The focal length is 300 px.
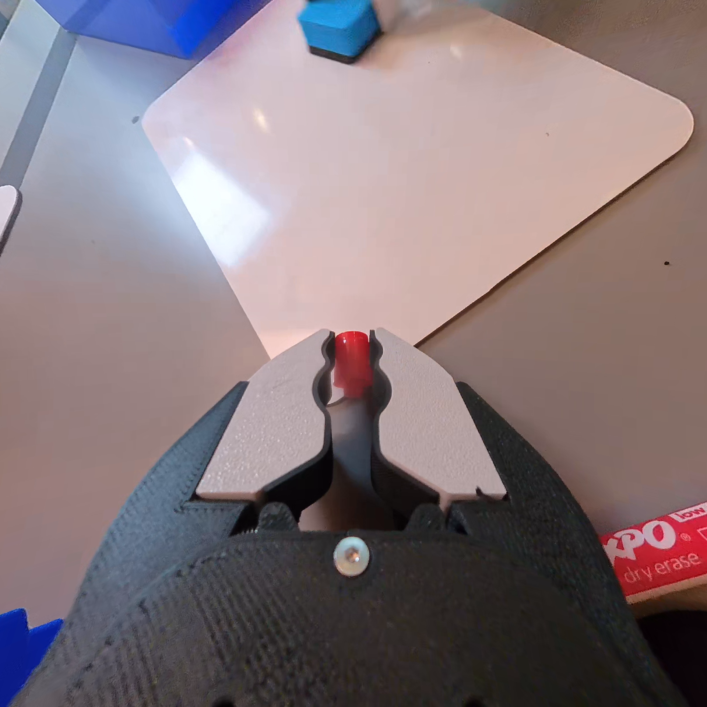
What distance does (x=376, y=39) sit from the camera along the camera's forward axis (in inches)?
8.23

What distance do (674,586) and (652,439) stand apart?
0.152 ft

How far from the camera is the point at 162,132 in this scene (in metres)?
0.252

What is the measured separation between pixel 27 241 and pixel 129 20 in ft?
0.714

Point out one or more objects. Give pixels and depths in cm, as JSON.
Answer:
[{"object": "grey table", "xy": [95, 325], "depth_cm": 21.1}, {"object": "red marker box", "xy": [658, 551], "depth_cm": 9.0}, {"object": "whiteboard", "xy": [382, 191], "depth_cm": 17.3}, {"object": "blue bin", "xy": [153, 27], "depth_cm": 25.5}, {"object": "blue eraser", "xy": [338, 32], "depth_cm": 19.3}, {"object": "red marker cap", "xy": [351, 359], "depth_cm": 12.9}]

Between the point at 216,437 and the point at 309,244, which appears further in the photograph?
the point at 309,244

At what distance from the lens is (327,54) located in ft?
0.719

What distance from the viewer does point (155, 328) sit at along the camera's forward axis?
19.4cm

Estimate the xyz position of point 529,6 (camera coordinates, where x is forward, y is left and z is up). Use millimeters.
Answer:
(180, -107, 211)

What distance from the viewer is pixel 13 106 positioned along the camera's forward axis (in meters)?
0.352

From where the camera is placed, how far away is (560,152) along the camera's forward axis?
5.89 inches

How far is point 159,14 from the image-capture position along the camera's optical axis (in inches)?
9.26

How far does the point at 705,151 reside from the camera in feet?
0.433

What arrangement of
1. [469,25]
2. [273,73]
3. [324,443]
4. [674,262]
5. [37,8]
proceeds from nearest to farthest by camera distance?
[324,443] < [674,262] < [469,25] < [273,73] < [37,8]

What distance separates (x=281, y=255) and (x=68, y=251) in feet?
0.658

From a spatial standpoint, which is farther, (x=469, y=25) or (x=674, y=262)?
(x=469, y=25)

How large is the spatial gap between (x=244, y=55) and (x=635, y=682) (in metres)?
0.383

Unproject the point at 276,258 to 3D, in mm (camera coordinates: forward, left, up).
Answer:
(181, 47, 58)
